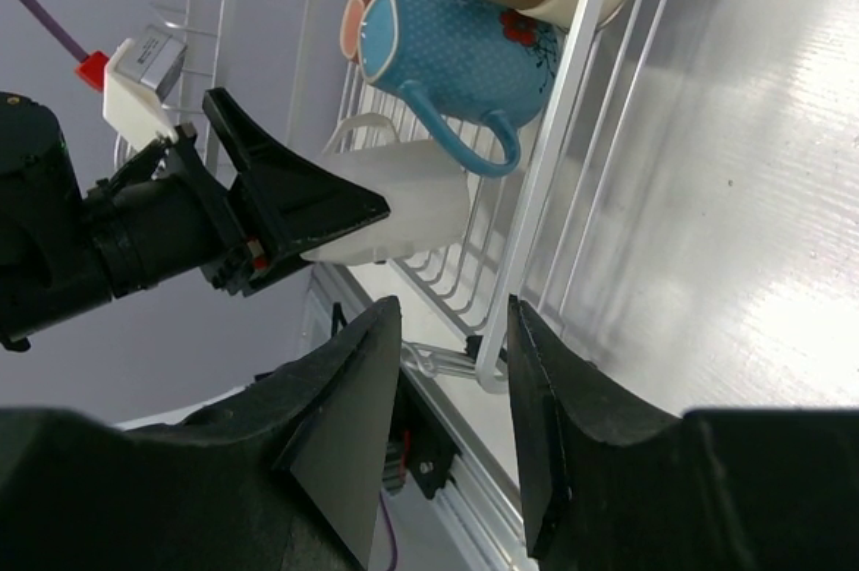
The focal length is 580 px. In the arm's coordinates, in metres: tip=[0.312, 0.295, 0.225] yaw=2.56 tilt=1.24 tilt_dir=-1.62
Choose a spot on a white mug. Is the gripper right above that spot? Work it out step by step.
White mug: pixel (422, 183)
Spot straight below the gripper: (836, 299)
Gap right in the image ≈ -0.201 m
Gap up in the image ≈ 0.073 m
Image right, in the arm's axes = (cos(yaw), sin(yaw)) = (cos(2.56), sin(2.56)) = (-0.836, 0.549)
Image up, in the arm's axes = (-sin(yaw), cos(yaw)) = (-0.549, -0.836)
Move = gap right × image right + gap up × image up = -0.201 × (-0.836, 0.549) + 0.073 × (-0.549, -0.836) = (0.128, -0.171) m
Target = tip + move = (0.312, 0.295) + (0.128, -0.171) = (0.440, 0.124) m
Length of the move = √(0.128² + (-0.171)²) = 0.214 m
Lined up (within 0.02 m)? 0.214 ≥ 0.02, so no
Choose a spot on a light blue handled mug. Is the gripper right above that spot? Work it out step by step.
Light blue handled mug: pixel (458, 56)
Spot straight below the gripper: (836, 299)
Gap right in the image ≈ -0.141 m
Gap up in the image ≈ 0.136 m
Image right, in the arm's axes = (cos(yaw), sin(yaw)) = (cos(2.56), sin(2.56)) = (-0.836, 0.549)
Image up, in the arm's axes = (-sin(yaw), cos(yaw)) = (-0.549, -0.836)
Move = gap right × image right + gap up × image up = -0.141 × (-0.836, 0.549) + 0.136 × (-0.549, -0.836) = (0.043, -0.191) m
Target = tip + move = (0.312, 0.295) + (0.043, -0.191) = (0.355, 0.104) m
Length of the move = √(0.043² + (-0.191)²) = 0.196 m
Lined up (within 0.02 m)? 0.196 ≥ 0.02, so no
